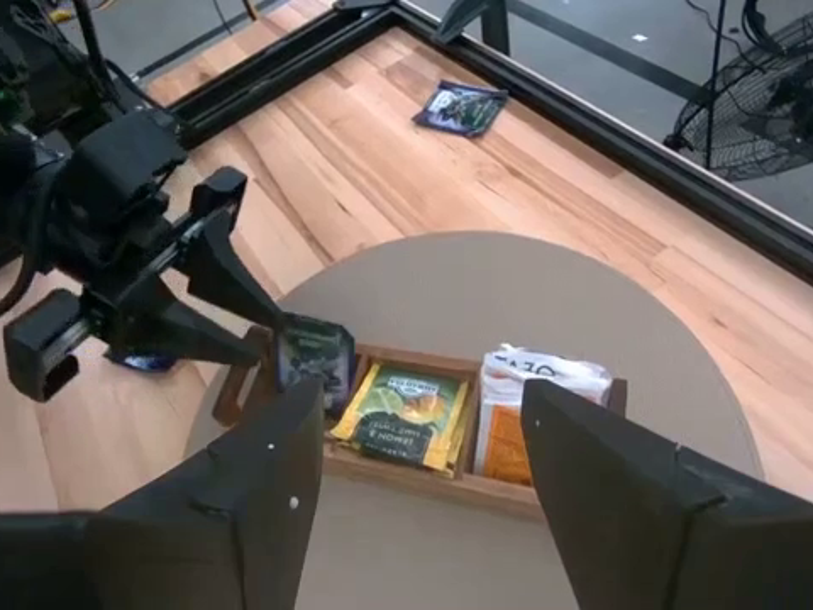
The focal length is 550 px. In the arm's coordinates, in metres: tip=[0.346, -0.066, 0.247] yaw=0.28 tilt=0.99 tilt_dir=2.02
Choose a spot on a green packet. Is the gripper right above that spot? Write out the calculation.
Green packet: pixel (405, 412)
Where the gripper would land: (509, 591)
Gap right in the image ≈ -0.044 m
Gap up in the image ≈ 0.089 m
Image right, in the arm's axes = (cos(yaw), sin(yaw)) = (cos(0.28), sin(0.28)) = (0.961, 0.276)
Image up, in the arm's axes = (-sin(yaw), cos(yaw)) = (-0.276, 0.961)
Move = gap right × image right + gap up × image up = -0.044 × (0.961, 0.276) + 0.089 × (-0.276, 0.961) = (-0.067, 0.073) m
Target = tip + move = (0.346, -0.066) + (-0.067, 0.073) = (0.279, 0.007) m
Distance to move = √((-0.067)² + 0.073²) = 0.099 m
Lined up (within 0.02 m)? 0.099 ≥ 0.02, so no
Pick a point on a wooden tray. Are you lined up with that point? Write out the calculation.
Wooden tray: pixel (471, 487)
Where the gripper would land: (509, 591)
Gap right in the image ≈ -0.011 m
Gap up in the image ≈ 0.046 m
Image right, in the arm's axes = (cos(yaw), sin(yaw)) = (cos(0.28), sin(0.28)) = (0.961, 0.276)
Image up, in the arm's axes = (-sin(yaw), cos(yaw)) = (-0.276, 0.961)
Move = gap right × image right + gap up × image up = -0.011 × (0.961, 0.276) + 0.046 × (-0.276, 0.961) = (-0.023, 0.041) m
Target = tip + move = (0.346, -0.066) + (-0.023, 0.041) = (0.323, -0.025) m
Distance to move = √((-0.023)² + 0.041²) = 0.047 m
Lined up (within 0.02 m)? 0.047 ≥ 0.02, so no
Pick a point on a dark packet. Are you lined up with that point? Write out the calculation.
Dark packet: pixel (312, 354)
Where the gripper would land: (509, 591)
Gap right in the image ≈ -0.100 m
Gap up in the image ≈ 0.128 m
Image right, in the arm's axes = (cos(yaw), sin(yaw)) = (cos(0.28), sin(0.28)) = (0.961, 0.276)
Image up, in the arm's axes = (-sin(yaw), cos(yaw)) = (-0.276, 0.961)
Move = gap right × image right + gap up × image up = -0.100 × (0.961, 0.276) + 0.128 × (-0.276, 0.961) = (-0.131, 0.095) m
Target = tip + move = (0.346, -0.066) + (-0.131, 0.095) = (0.215, 0.029) m
Distance to move = √((-0.131)² + 0.095²) = 0.162 m
Lined up (within 0.02 m)? 0.162 ≥ 0.02, so no
